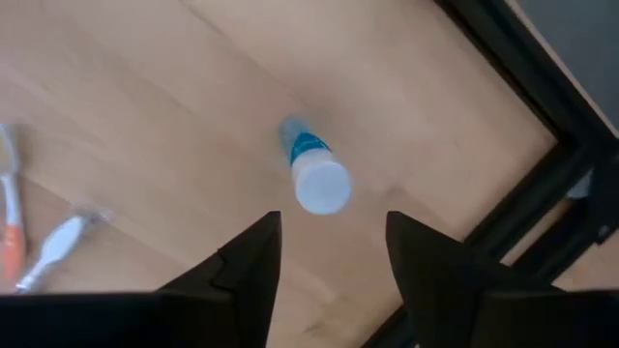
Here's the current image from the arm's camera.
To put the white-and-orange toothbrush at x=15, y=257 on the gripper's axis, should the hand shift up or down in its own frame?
Shift down.
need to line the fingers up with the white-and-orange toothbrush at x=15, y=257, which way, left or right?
For the white-and-orange toothbrush at x=15, y=257, it's left.
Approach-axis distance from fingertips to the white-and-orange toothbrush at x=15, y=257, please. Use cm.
Close to 7.1 centimetres.
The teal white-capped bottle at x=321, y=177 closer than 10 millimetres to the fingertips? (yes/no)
no
